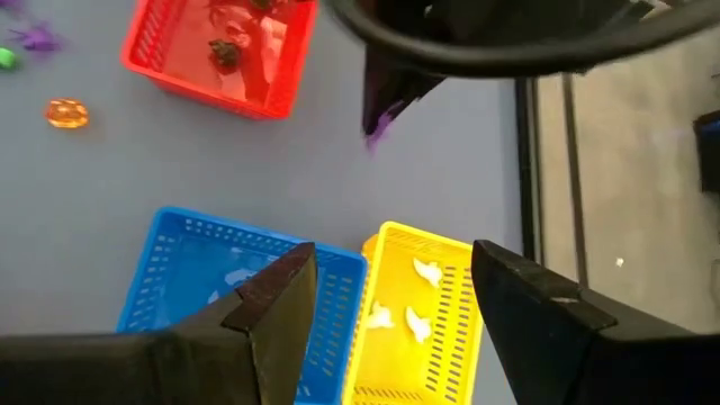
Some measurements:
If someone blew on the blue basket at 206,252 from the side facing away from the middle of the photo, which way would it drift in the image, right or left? right
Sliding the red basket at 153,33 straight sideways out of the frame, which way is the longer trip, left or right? right
